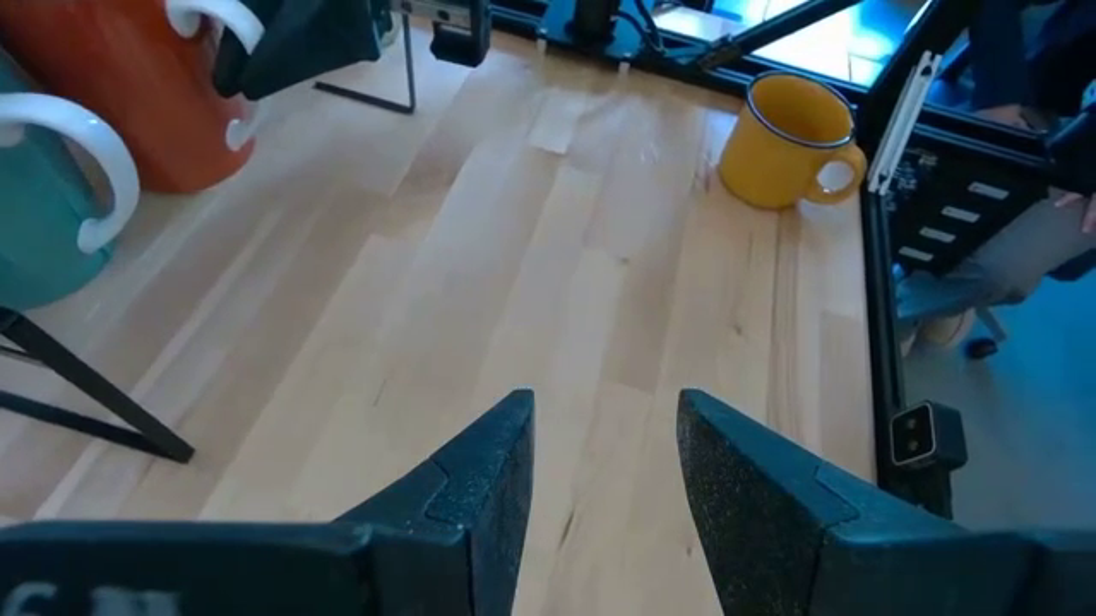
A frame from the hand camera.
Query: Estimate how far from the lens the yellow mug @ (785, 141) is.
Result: 52.6cm.
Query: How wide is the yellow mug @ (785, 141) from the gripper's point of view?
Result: 13.6cm.
